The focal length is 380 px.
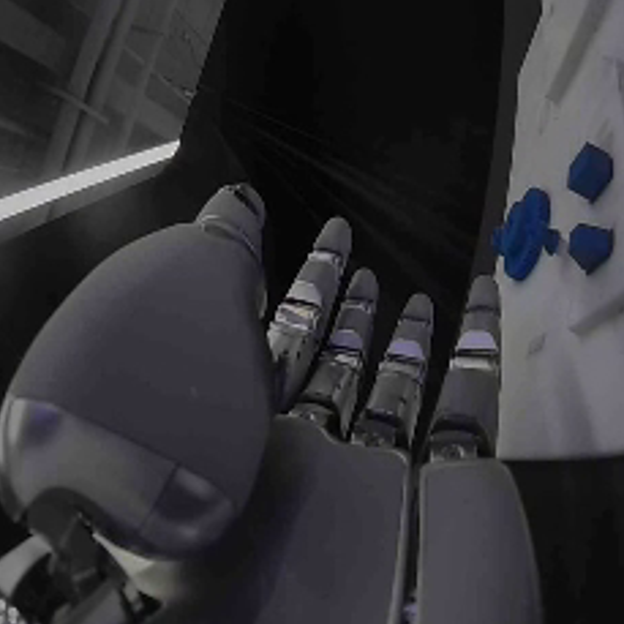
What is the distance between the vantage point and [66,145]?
6.474ft

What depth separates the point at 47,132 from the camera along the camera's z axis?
6.199ft

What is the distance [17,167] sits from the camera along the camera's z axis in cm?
181.2

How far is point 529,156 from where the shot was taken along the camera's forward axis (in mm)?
304

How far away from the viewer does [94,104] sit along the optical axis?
6.443 feet
